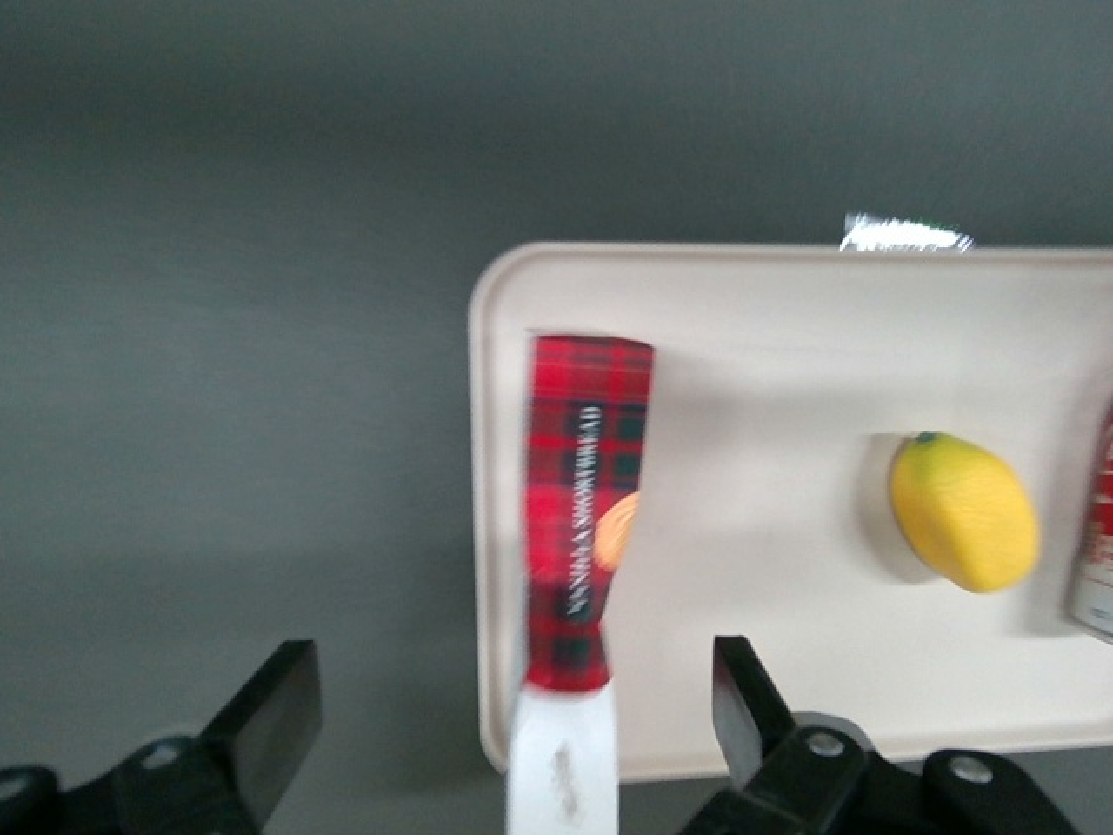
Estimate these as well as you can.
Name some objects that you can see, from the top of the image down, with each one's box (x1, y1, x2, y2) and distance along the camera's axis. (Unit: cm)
- white tray: [470, 245, 1113, 781]; 34.0 cm
- red plaid spatula: [506, 336, 654, 835]; 22.5 cm
- yellow lemon: [889, 433, 1040, 591]; 31.0 cm

